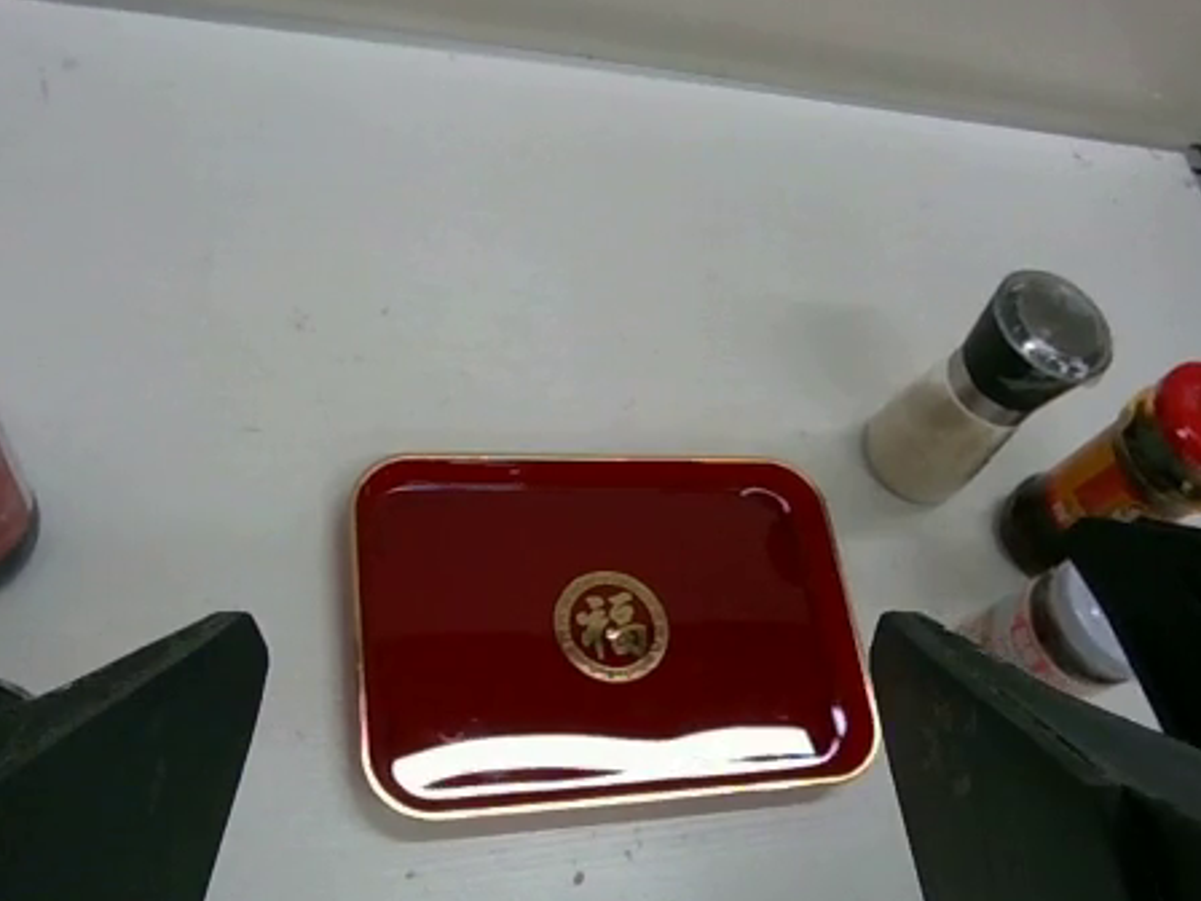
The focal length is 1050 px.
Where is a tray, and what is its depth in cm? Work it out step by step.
Position in the image: (591, 628)
Endpoints: (361, 640), (851, 618)
Size in pixels = sqrt((851 - 361)^2 + (640 - 618)^2) = 490 px
Real size ≈ 23.8 cm
Distance from the camera = focal length * real size / size in pixels = 1050 * 23.8 / 490 = 51.0 cm
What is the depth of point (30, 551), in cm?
43.8
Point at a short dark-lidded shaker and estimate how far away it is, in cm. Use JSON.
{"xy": [1036, 344], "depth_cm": 47.3}
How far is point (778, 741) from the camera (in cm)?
48.9
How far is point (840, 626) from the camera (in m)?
0.52
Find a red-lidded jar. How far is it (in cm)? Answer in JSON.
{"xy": [1196, 438], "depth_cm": 47.4}
